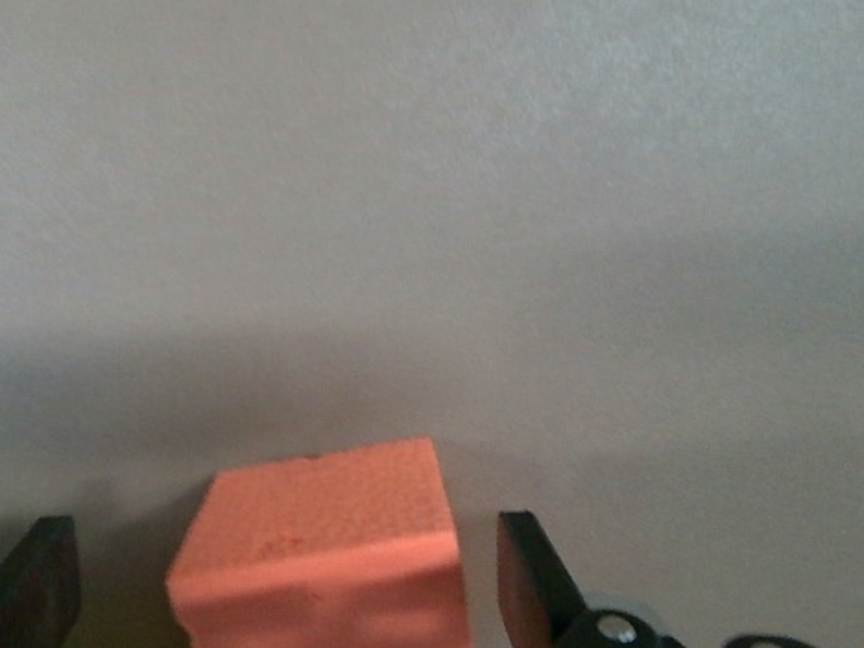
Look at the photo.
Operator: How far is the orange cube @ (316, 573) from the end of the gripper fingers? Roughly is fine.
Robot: About 3 cm.
